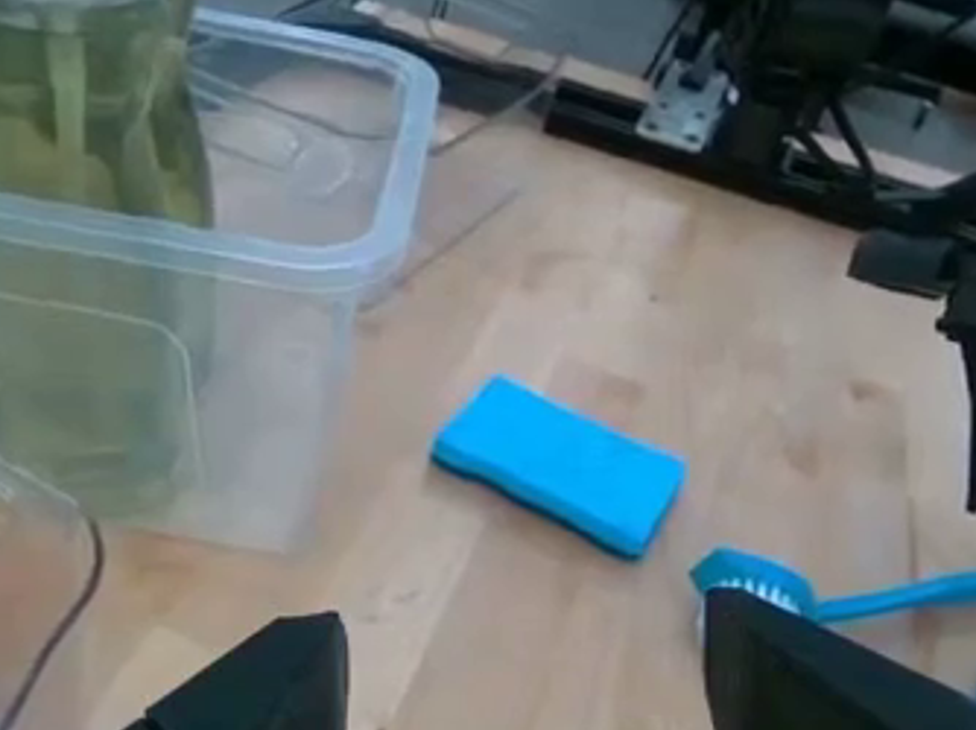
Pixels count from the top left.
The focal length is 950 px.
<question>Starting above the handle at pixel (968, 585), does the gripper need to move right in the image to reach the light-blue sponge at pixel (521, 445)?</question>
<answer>no</answer>
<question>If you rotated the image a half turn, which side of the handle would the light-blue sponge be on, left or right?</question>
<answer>right</answer>
